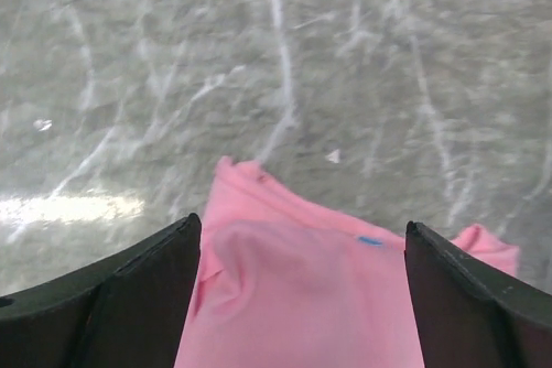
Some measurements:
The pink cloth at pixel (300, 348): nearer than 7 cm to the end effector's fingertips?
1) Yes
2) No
2)
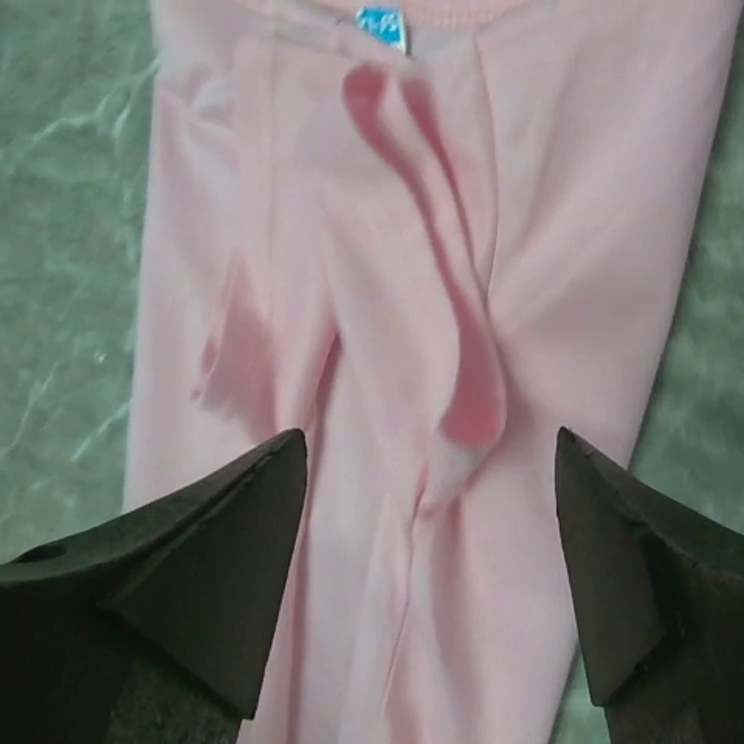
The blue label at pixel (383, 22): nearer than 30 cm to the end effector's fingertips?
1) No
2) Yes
2)
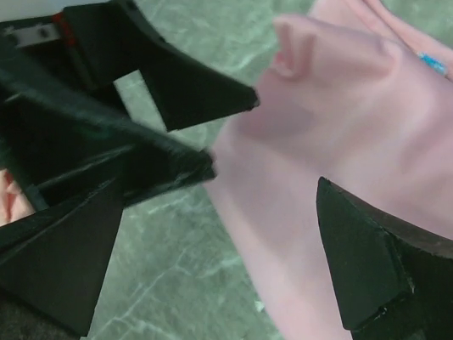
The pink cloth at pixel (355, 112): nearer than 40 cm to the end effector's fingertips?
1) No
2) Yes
2)
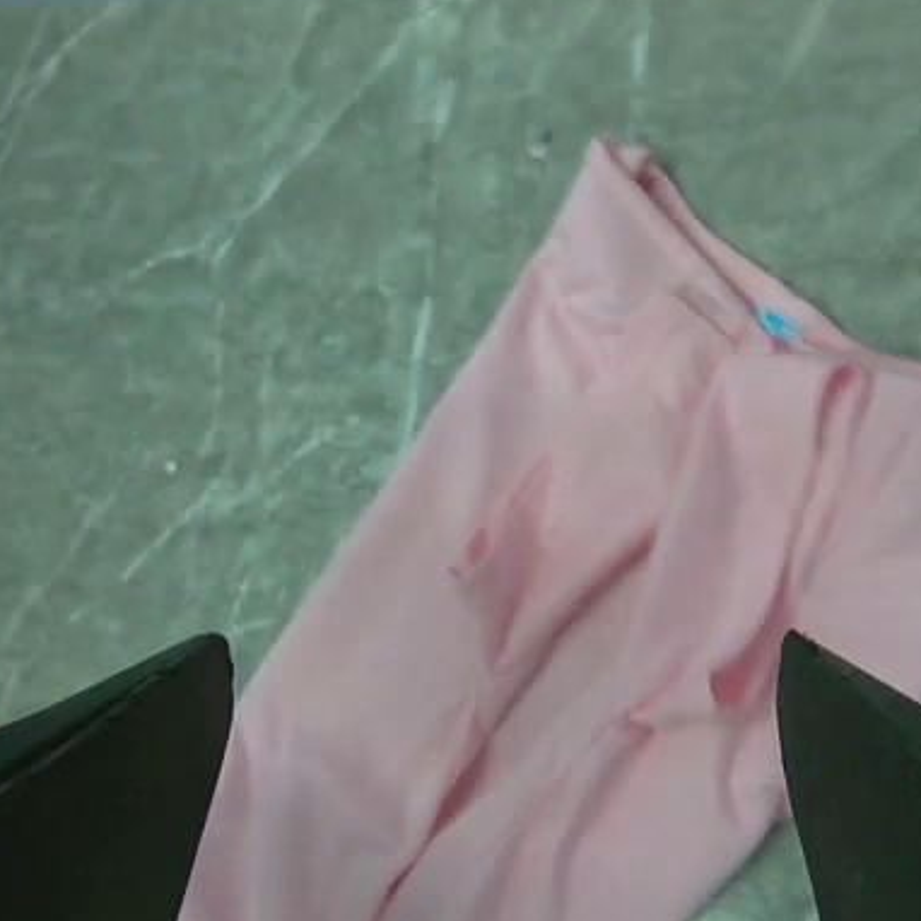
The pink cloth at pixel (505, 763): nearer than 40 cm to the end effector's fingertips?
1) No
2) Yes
2)
